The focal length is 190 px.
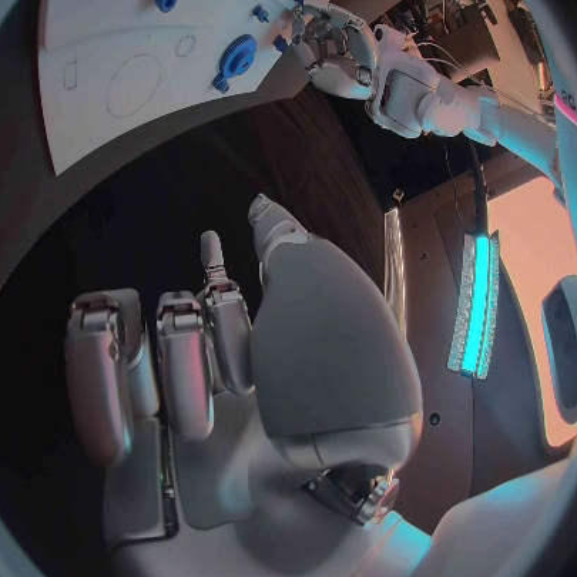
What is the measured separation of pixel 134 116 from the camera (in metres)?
0.132

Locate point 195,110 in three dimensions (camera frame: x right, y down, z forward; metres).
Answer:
(-0.152, -0.244, 0.246)

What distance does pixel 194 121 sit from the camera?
272 mm

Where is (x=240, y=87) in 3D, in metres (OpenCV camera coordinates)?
(-0.083, -0.305, 0.277)

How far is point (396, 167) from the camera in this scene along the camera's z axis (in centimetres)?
249.0

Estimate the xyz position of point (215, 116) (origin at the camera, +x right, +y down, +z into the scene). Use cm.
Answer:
(-14.6, -29.0, 31.8)

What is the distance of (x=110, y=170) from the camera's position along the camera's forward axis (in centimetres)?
17.0

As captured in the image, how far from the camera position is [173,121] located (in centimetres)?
22.0

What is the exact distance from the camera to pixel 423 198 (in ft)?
8.100

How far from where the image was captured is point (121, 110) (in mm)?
110

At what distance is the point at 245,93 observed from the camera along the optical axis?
0.329 metres

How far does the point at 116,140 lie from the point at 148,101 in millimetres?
62

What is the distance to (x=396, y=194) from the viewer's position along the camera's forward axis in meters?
2.738

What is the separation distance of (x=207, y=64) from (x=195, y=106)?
92 millimetres
